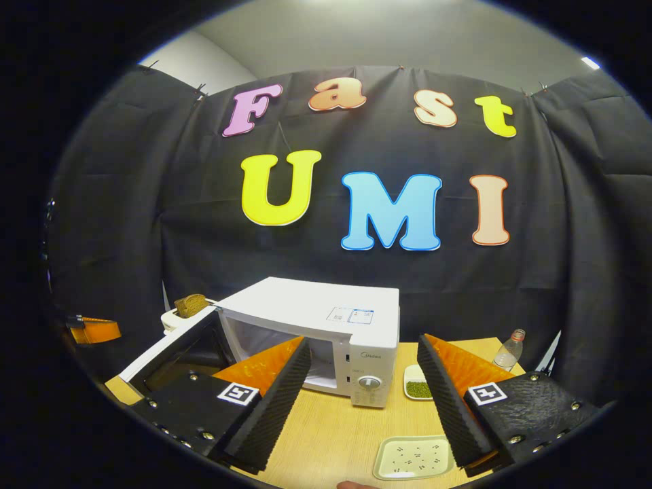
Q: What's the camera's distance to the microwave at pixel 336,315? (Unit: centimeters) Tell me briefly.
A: The microwave at pixel 336,315 sits about 41 cm away.
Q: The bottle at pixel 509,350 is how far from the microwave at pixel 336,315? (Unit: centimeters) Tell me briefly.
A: Close to 39 cm.
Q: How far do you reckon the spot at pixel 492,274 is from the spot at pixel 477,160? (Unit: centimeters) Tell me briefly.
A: I get 47 cm.
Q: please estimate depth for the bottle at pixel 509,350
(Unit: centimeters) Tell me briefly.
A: I'd estimate 28 cm.
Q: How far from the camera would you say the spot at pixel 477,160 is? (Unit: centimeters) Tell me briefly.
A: The depth is 58 cm.
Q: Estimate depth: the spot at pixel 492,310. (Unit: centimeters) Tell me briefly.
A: 60 cm.
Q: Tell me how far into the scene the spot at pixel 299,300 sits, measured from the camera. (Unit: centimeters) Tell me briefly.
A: That's 49 cm.
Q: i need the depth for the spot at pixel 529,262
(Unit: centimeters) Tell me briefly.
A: 53 cm or so.
